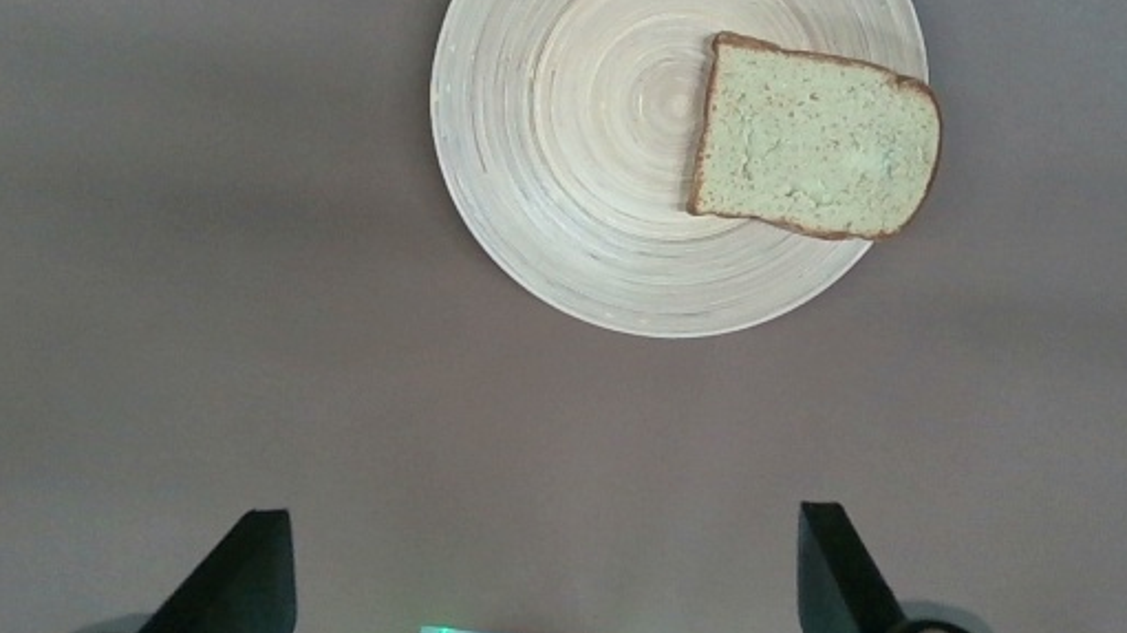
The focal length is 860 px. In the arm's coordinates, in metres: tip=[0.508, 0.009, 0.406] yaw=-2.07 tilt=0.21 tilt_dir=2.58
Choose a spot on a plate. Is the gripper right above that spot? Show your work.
Plate: at (574, 102)
Where the gripper would land: (595, 109)
Gap right in the picture ~ -0.013 m
Gap up in the picture ~ 0.004 m
Picture right, in the arm's axes = (cos(yaw), sin(yaw)) = (cos(-2.07), sin(-2.07)) = (-0.479, -0.878)
Picture up, in the arm's axes = (-sin(yaw), cos(yaw)) = (0.878, -0.479)
Move = gap right * picture right + gap up * picture up = -0.013 * (-0.479, -0.878) + 0.004 * (0.878, -0.479) = (0.010, 0.009) m
New position = tip + move = (0.508, 0.009) + (0.010, 0.009) = (0.518, 0.018) m
Length of the move = sqrt(0.010**2 + 0.009**2) = 0.013 m
Lined up (within 0.02 m)? 0.013 < 0.02, so yes
